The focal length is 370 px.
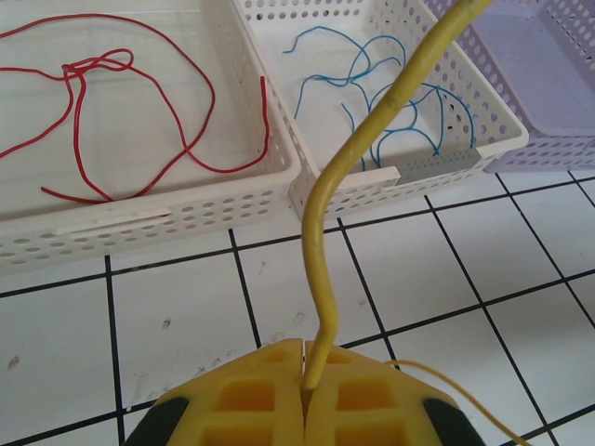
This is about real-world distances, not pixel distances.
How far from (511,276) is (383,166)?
16.1cm

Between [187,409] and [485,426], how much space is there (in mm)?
293

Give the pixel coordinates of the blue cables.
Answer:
(351,83)

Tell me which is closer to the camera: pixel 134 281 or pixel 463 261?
pixel 134 281

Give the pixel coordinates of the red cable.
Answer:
(186, 148)

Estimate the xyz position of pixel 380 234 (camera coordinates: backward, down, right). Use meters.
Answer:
(-0.342, 0.009, 0.079)

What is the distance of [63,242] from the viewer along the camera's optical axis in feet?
0.81

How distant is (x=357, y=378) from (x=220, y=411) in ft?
0.09

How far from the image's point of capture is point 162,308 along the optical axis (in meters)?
0.28

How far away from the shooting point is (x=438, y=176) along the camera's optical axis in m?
0.31

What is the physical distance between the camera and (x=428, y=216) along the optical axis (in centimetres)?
36.2

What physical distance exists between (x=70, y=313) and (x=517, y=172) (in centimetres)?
45.4

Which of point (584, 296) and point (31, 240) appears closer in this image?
point (31, 240)

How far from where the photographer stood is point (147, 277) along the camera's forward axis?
0.941 feet

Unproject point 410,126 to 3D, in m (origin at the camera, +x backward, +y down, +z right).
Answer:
(-0.413, -0.111, 0.129)

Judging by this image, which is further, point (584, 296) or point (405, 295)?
point (584, 296)

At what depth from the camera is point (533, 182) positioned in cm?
40.9

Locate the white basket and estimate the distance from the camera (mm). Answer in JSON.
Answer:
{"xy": [278, 191], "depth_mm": 279}

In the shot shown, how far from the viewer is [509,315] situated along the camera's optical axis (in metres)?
0.32

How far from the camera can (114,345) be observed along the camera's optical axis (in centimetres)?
25.9
